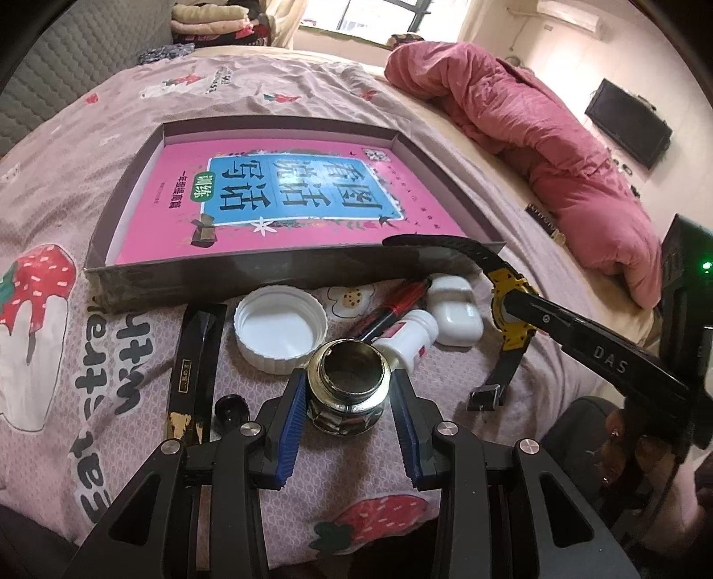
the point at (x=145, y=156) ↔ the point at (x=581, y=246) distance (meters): 0.66
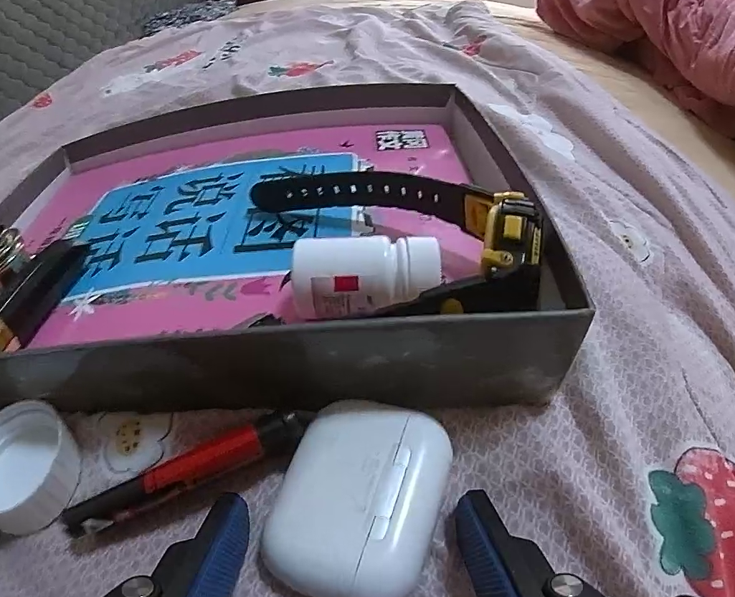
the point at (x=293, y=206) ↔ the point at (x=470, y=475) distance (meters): 0.14
